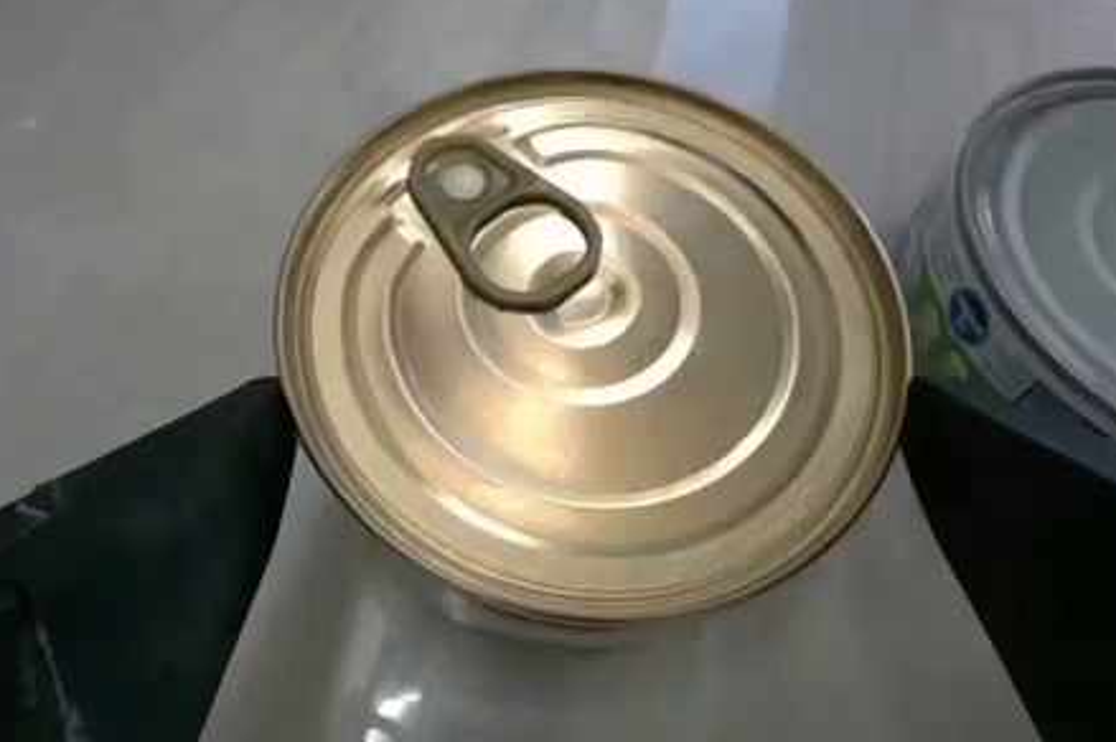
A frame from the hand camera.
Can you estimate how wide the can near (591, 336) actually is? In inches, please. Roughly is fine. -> around 3 inches
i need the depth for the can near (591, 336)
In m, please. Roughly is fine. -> around 0.10 metres
